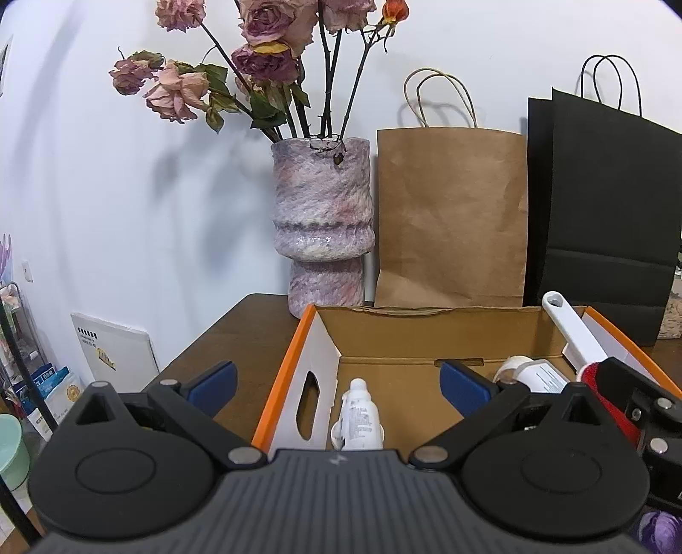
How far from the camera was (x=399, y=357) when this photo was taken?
1.105 ft

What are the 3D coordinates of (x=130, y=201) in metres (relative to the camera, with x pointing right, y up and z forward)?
(-0.457, 0.181, 0.570)

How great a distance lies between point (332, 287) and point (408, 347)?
0.422 feet

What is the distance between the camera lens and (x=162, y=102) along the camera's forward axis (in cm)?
24.7

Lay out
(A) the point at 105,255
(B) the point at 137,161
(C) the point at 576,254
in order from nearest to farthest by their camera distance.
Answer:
(C) the point at 576,254, (B) the point at 137,161, (A) the point at 105,255

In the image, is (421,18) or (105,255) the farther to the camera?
(105,255)

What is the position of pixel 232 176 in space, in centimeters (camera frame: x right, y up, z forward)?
(-18.3, 18.5, 50.1)

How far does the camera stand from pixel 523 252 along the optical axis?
36.4 cm

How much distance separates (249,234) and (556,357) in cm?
50.6

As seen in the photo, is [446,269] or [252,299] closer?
[446,269]

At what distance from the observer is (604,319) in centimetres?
25.8

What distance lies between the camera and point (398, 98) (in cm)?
39.9

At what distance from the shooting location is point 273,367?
33.9cm

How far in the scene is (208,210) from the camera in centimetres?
53.4

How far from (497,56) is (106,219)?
33.70 inches

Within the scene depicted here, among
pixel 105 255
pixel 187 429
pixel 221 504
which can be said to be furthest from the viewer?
pixel 105 255

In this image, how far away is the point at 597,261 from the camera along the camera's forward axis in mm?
305

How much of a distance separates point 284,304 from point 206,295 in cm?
21.0

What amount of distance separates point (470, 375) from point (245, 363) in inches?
11.23

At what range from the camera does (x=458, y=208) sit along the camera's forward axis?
0.375m

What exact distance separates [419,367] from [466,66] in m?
0.419

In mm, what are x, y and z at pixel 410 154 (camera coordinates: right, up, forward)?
(93, 171, 386)

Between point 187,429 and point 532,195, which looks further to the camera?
point 532,195
